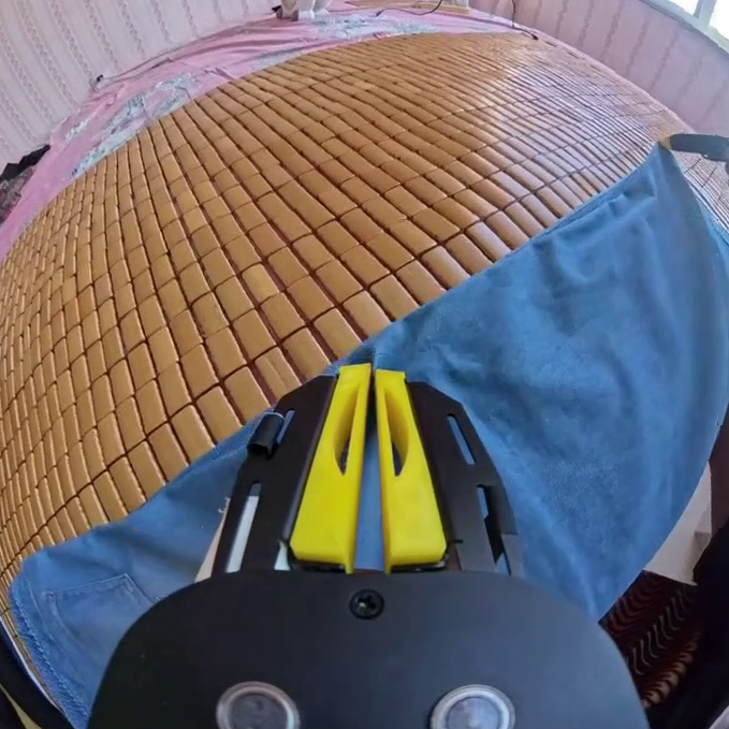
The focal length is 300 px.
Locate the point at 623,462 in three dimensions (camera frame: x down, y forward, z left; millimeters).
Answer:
(79, 181, -208)

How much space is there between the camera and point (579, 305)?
0.226m

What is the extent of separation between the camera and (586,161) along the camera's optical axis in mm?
304

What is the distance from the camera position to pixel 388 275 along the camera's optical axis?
0.256 metres

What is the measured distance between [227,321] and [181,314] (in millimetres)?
56

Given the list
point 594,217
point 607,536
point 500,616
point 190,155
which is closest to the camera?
point 500,616

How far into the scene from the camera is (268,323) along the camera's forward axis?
0.247 m

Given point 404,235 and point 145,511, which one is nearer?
point 145,511

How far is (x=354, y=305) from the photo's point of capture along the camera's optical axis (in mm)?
247

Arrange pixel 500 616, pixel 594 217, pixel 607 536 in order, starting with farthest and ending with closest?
pixel 594 217 → pixel 607 536 → pixel 500 616

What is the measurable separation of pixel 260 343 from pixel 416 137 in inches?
12.94

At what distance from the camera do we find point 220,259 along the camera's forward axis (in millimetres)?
278

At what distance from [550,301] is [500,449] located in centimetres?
13.8

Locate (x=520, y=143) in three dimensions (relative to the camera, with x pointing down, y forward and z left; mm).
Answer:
(-305, 315, -210)

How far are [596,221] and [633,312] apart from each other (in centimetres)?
11.7

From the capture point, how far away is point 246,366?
0.772 feet

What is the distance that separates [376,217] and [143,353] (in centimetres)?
26.5

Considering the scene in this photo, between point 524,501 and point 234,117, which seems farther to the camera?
point 234,117

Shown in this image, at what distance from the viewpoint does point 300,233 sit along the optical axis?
0.283m

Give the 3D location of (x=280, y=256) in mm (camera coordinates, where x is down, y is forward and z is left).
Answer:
(-104, 275, 81)

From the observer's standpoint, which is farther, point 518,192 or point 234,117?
point 234,117

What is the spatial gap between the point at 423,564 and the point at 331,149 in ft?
1.385

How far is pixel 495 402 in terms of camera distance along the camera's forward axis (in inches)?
8.14
